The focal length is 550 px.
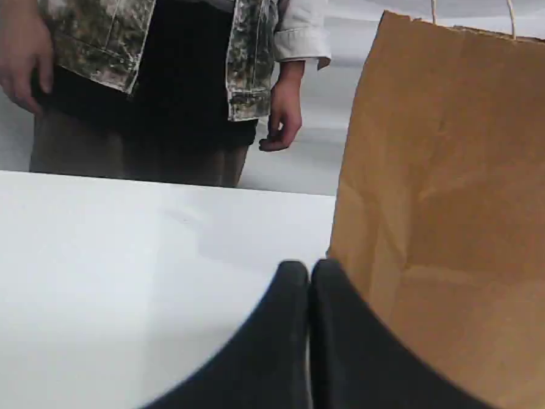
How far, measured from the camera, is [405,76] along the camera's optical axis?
0.291 meters

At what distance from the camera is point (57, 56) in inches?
31.79

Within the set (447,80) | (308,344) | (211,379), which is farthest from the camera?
(447,80)

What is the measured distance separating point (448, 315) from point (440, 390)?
26.4 centimetres

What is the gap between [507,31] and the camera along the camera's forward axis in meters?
1.191

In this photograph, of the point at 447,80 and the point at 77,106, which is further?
the point at 77,106

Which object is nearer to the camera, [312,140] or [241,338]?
[241,338]

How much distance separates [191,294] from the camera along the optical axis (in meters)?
0.499

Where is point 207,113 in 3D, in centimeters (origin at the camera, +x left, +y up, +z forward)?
(10.2, 14.3, 86.8)

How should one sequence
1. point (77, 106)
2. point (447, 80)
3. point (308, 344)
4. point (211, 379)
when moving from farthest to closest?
point (77, 106) > point (447, 80) > point (308, 344) > point (211, 379)

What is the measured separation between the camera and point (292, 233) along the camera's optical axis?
0.629 metres

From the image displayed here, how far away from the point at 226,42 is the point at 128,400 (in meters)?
0.585

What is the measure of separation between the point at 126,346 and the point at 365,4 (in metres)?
0.922

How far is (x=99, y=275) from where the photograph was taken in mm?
506

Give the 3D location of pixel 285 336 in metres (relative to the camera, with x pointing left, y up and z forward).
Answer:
(-0.002, -0.020, 0.085)

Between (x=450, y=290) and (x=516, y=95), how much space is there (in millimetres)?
114

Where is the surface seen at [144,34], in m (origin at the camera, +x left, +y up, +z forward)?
(0.181, 0.241, 0.780)

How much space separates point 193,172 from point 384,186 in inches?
24.89

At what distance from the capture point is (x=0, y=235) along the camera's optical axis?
542 mm

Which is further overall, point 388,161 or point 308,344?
point 388,161

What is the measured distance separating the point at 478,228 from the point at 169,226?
1.256ft

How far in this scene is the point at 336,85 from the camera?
1199 millimetres

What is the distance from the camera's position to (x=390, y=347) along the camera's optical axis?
0.081m
